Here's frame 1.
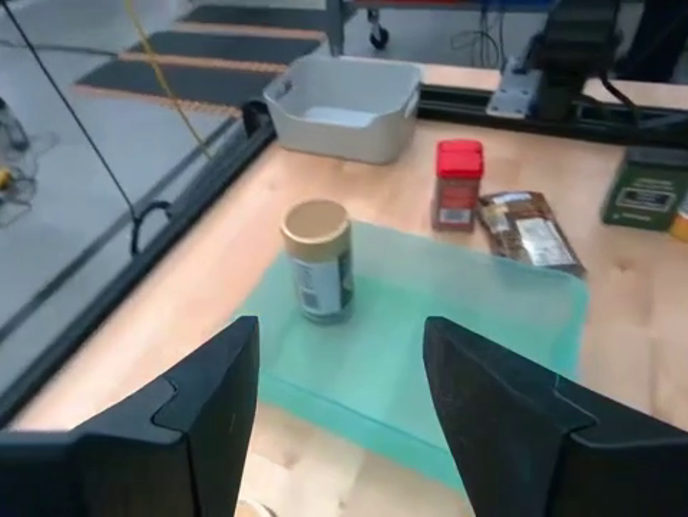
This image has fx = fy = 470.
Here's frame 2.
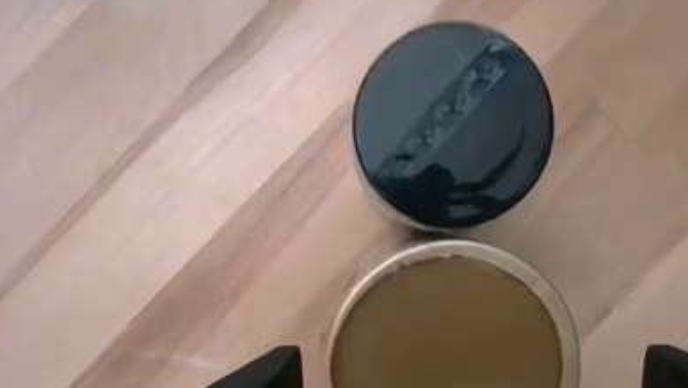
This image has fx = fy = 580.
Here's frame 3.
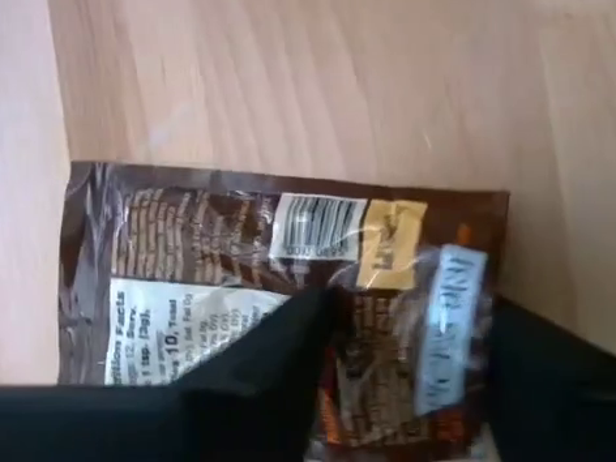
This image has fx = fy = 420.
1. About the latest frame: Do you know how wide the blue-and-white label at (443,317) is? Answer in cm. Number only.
1.1
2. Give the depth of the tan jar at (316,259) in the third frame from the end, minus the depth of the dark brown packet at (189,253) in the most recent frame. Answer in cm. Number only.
27.8
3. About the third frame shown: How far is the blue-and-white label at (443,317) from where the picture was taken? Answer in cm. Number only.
8.7
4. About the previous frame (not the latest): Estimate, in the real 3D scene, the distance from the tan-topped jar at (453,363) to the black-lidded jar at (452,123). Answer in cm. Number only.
5.4
